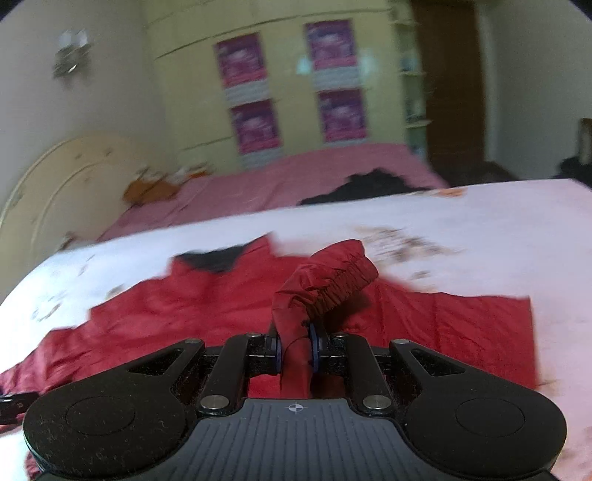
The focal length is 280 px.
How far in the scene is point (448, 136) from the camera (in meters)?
2.394

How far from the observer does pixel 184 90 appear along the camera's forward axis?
1.891 m

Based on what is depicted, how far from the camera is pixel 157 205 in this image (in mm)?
1523

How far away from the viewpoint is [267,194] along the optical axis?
1.247 metres

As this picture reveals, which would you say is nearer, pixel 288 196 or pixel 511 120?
pixel 288 196

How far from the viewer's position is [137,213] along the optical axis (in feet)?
4.806

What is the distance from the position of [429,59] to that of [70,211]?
314.9 cm

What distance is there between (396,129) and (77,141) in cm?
233.0

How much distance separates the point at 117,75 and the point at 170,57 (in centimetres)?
58.4

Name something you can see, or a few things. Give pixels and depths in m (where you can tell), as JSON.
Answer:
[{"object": "white bedspread", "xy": [481, 222], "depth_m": 0.391}, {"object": "sleeve cuff", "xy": [333, 285]}]

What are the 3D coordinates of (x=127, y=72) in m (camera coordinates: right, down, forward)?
(-1.263, -1.369, 1.412)

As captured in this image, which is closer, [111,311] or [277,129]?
[111,311]

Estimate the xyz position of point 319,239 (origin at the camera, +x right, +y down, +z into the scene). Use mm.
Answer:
(37, -25, 436)

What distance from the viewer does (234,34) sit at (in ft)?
5.318

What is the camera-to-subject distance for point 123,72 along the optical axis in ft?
4.523

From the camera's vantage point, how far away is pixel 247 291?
1.092ft

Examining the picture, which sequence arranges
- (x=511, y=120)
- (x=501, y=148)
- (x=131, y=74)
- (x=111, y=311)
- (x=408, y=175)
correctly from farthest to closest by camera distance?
(x=501, y=148), (x=511, y=120), (x=131, y=74), (x=408, y=175), (x=111, y=311)

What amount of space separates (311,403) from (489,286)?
1.074ft
